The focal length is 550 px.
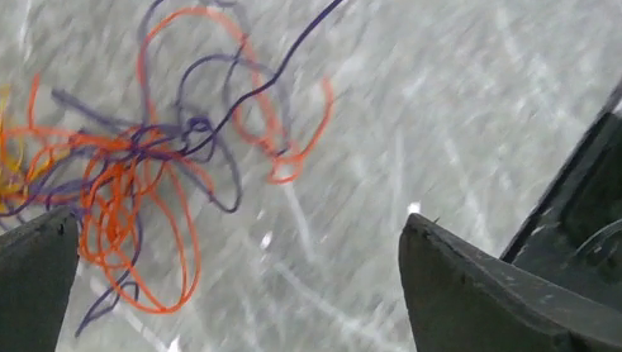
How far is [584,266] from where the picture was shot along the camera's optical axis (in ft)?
1.409

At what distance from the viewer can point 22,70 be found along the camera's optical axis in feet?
0.912

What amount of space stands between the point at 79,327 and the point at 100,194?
0.231 feet

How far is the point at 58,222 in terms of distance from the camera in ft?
0.422

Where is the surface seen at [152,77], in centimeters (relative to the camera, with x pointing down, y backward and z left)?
(-5.7, -30.8, 9.2)

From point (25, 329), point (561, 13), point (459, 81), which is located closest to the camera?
point (25, 329)

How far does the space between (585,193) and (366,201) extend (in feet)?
0.604

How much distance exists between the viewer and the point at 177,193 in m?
0.307

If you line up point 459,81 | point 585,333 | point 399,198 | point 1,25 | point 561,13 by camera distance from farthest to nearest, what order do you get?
point 561,13 > point 459,81 > point 399,198 > point 1,25 > point 585,333

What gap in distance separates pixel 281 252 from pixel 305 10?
0.515 feet

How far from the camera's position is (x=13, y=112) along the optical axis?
0.899 feet

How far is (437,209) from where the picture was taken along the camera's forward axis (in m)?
0.382

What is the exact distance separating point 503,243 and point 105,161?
0.911ft

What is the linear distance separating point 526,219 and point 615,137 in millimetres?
113

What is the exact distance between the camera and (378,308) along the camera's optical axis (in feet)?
1.161

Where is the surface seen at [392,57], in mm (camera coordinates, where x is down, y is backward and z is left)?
(-82, -381, -55)

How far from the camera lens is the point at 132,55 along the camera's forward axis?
304mm

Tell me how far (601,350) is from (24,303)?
0.338 ft

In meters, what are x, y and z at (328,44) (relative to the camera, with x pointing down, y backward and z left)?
(-0.087, -0.360, -0.011)

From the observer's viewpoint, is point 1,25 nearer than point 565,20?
Yes

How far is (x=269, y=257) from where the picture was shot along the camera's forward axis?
1.071ft

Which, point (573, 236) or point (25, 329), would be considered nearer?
point (25, 329)

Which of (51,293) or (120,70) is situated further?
(120,70)
